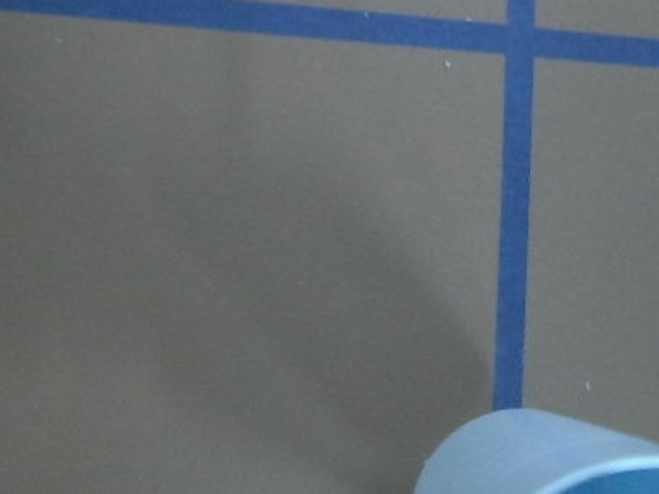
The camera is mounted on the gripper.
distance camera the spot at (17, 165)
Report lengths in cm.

21.9 centimetres

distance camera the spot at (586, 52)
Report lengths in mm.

245 millimetres

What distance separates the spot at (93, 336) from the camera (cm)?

22.5 centimetres

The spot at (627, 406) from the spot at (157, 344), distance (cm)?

15.4 centimetres

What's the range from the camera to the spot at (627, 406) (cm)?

25.2 centimetres

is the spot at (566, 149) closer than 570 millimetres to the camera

yes

